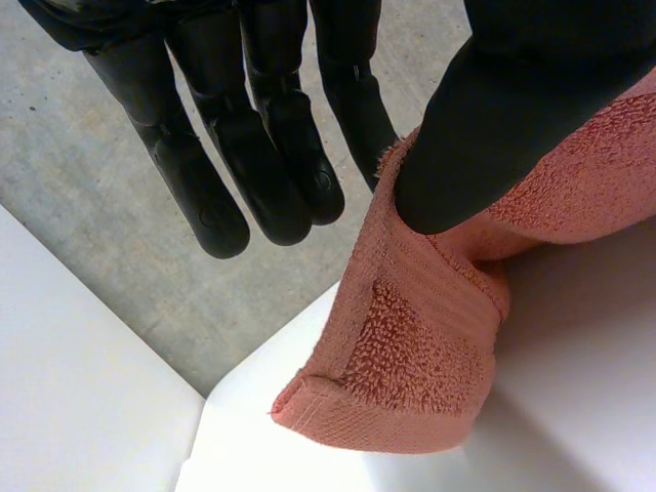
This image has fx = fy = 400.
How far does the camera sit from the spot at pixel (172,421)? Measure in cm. ~53.0 cm
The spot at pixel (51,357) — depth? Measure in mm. ~442 mm
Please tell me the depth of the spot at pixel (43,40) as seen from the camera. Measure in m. ~0.533 m
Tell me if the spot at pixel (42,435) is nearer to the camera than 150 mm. no
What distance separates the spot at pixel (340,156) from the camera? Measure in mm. ~619 mm
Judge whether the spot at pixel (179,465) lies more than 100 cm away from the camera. no
